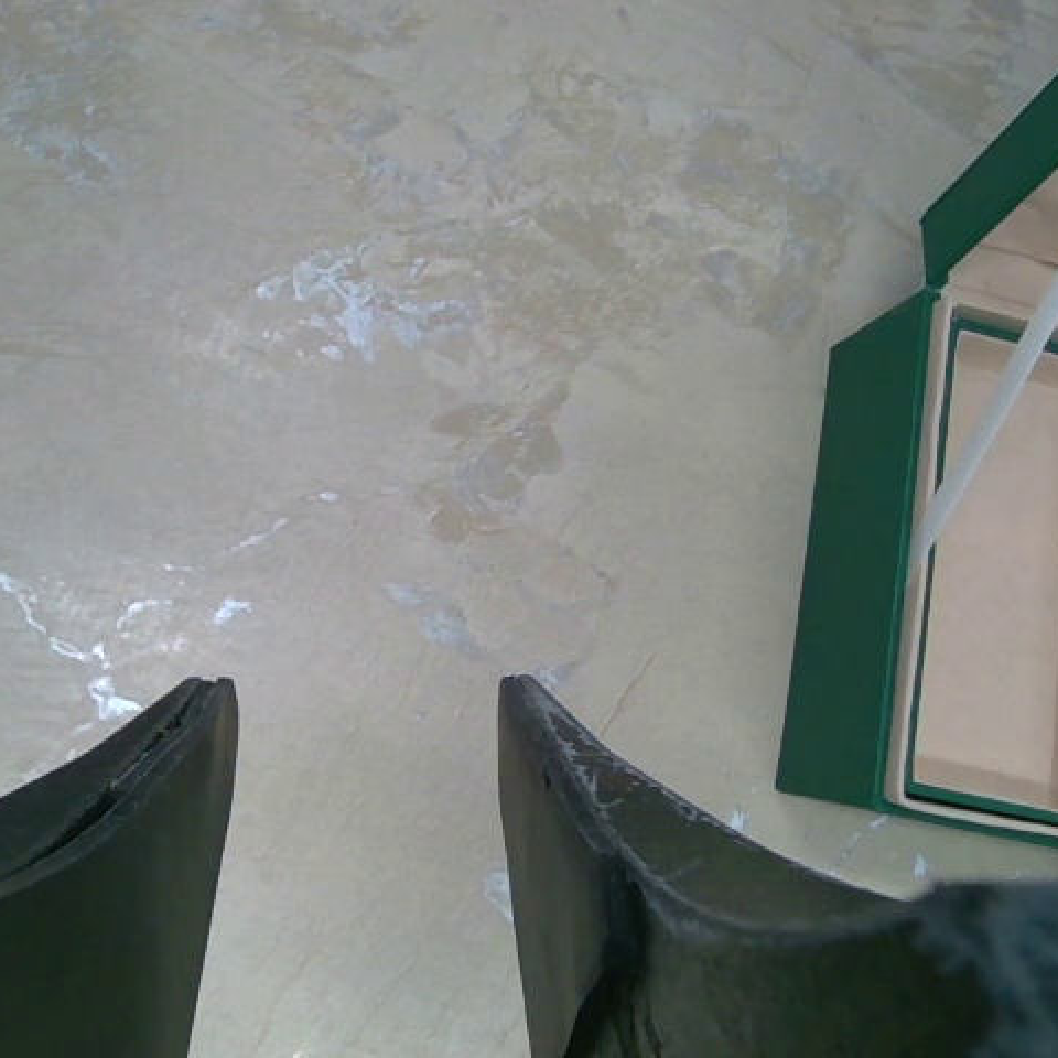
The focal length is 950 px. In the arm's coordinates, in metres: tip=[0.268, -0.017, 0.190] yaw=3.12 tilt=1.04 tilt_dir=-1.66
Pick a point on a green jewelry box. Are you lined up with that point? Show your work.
Green jewelry box: pixel (1039, 699)
Going straight down, the gripper lands at: (323, 717)
Gap right in the image ~ 0.230 m
Gap up in the image ~ 0.005 m
Image right, in the arm's axes = (cos(yaw), sin(yaw)) = (cos(3.12), sin(3.12)) = (-1.000, 0.022)
Image up, in the arm's axes = (-sin(yaw), cos(yaw)) = (-0.022, -1.000)
Move = gap right * image right + gap up * image up = 0.230 * (-1.000, 0.022) + 0.005 * (-0.022, -1.000) = (-0.230, 0.000) m
Target = tip + move = (0.268, -0.017) + (-0.230, 0.000) = (0.038, -0.017) m
Distance to move = sqrt((-0.230)**2 + 0.000**2) = 0.230 m
Lined up (within 0.02 m)? 0.230 >= 0.02, so no
